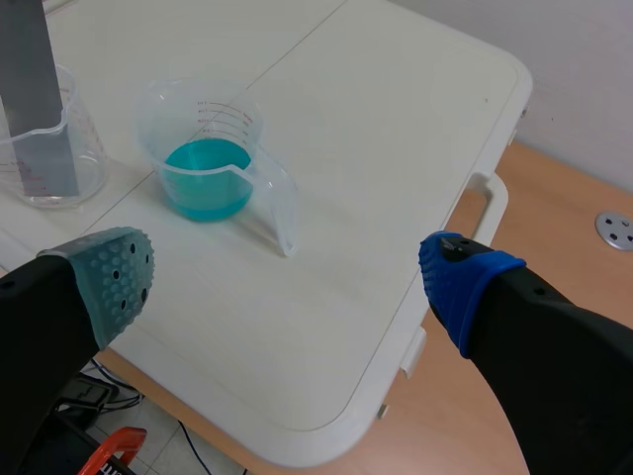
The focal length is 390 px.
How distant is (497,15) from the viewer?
56.6cm

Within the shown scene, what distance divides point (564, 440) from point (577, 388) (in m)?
0.01

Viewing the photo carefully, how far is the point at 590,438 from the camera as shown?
6.5 cm

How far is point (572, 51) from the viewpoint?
549 millimetres

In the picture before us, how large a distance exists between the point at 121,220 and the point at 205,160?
0.09m

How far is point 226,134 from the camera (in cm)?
33.3

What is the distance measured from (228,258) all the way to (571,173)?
62.6 cm

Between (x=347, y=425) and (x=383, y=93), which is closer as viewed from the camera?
(x=347, y=425)

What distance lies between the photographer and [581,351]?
67mm

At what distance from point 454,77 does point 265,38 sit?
0.779ft

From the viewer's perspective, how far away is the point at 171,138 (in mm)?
326

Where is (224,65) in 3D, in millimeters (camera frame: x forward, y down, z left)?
(441, -194, 113)

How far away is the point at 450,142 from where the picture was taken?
42.2 cm

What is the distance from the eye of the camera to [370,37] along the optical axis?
494mm

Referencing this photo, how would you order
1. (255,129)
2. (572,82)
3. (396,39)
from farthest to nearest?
(572,82) > (396,39) > (255,129)

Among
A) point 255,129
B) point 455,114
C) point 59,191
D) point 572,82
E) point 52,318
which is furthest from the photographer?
point 572,82

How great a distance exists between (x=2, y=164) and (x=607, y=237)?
78.5cm

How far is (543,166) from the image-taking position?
0.67 m

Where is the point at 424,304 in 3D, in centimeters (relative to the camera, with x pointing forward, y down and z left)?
(32.8, 5.8, -8.7)

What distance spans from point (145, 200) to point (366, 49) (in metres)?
0.32

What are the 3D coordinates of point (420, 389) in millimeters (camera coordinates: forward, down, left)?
(478, 191, -122)

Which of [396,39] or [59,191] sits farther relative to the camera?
[396,39]
